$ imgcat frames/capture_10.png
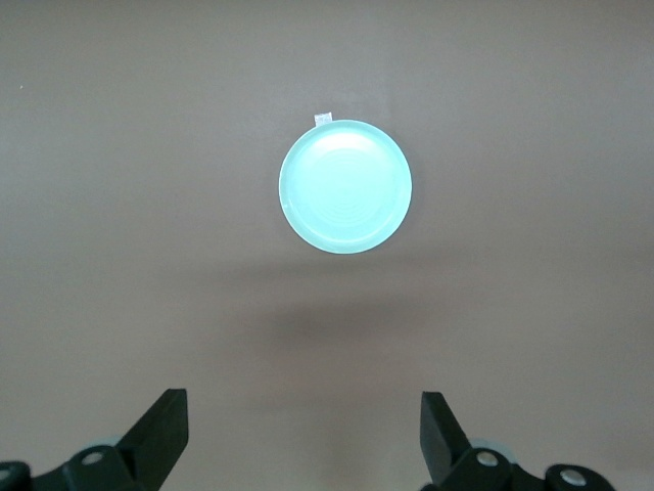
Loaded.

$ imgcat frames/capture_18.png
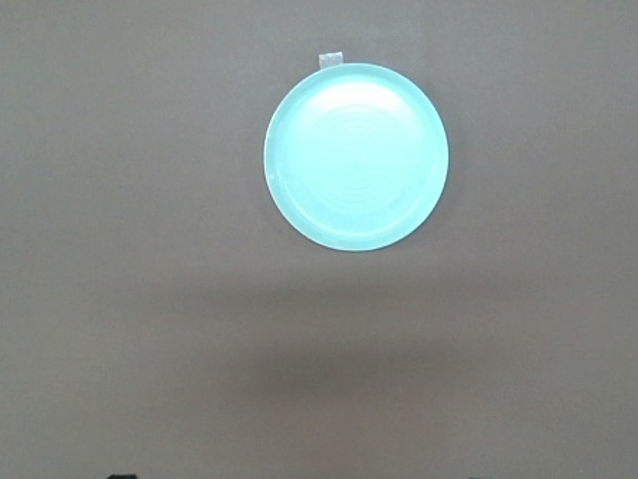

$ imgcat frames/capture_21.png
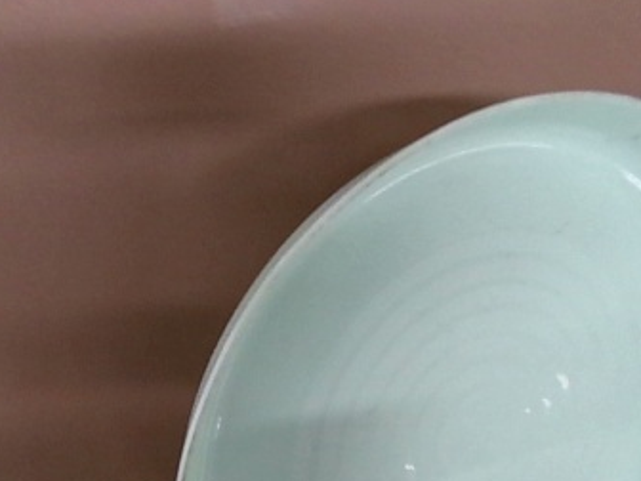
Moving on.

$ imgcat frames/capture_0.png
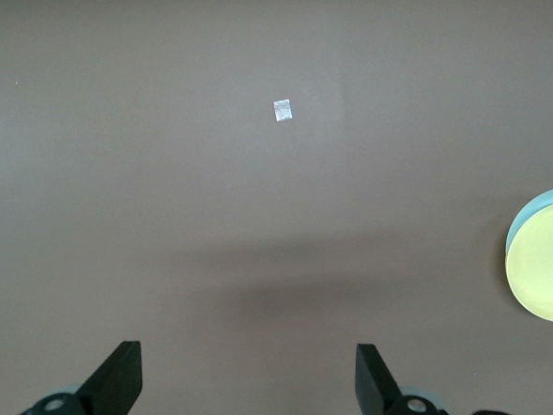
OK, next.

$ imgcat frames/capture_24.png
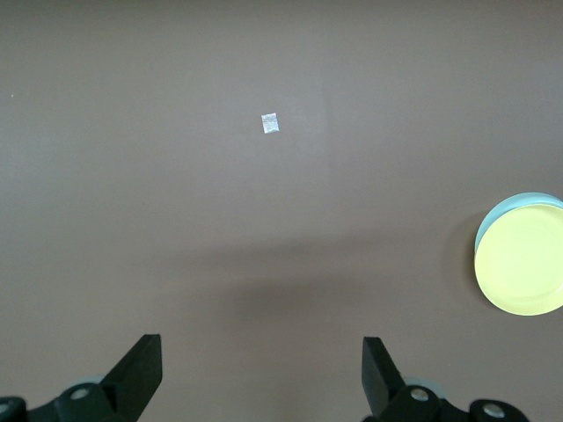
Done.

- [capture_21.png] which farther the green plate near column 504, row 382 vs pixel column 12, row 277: pixel column 12, row 277
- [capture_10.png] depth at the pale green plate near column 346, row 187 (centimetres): 56.6
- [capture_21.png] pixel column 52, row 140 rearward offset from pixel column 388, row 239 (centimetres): 4.9
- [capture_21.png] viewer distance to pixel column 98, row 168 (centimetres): 22.7
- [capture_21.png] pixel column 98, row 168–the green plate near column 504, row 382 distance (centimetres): 13.5
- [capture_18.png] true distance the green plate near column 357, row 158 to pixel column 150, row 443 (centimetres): 40.3
